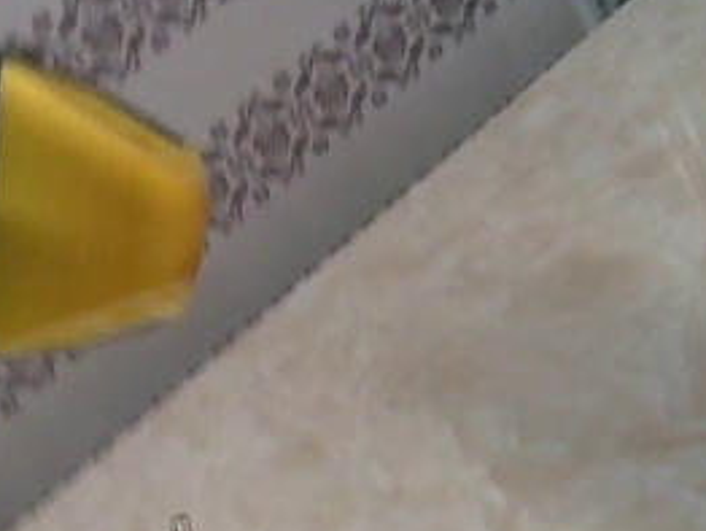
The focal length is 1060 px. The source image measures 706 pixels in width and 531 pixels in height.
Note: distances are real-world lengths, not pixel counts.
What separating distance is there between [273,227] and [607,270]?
305 millimetres

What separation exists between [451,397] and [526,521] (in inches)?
4.26

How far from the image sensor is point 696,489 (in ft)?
1.35

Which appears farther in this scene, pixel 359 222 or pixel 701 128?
pixel 359 222

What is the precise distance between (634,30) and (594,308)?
0.31 metres

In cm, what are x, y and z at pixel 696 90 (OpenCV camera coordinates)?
(20.2, -10.3, 66.9)

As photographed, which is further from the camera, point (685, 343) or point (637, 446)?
point (685, 343)

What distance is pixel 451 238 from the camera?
0.68 metres

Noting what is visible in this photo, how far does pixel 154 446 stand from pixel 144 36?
28.1cm

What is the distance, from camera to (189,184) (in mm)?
177

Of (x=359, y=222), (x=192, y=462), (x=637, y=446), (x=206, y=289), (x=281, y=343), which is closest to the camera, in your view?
(x=637, y=446)

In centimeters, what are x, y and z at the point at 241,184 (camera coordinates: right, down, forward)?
(-8.3, -5.8, 78.2)

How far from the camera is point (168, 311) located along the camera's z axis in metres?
0.19

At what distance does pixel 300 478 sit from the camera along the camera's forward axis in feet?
1.80

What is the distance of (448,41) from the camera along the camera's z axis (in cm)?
85.1

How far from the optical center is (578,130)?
706 millimetres

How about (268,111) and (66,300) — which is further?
(268,111)

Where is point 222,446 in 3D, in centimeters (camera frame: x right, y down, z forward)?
(-7.7, 10.6, 61.4)

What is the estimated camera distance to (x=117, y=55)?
723 mm

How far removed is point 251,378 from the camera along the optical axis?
0.66 metres

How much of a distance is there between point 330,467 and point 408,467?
0.05m

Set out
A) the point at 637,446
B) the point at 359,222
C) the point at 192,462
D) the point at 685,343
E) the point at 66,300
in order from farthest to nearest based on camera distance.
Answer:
the point at 359,222 → the point at 192,462 → the point at 685,343 → the point at 637,446 → the point at 66,300

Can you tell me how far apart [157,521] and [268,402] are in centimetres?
9.7
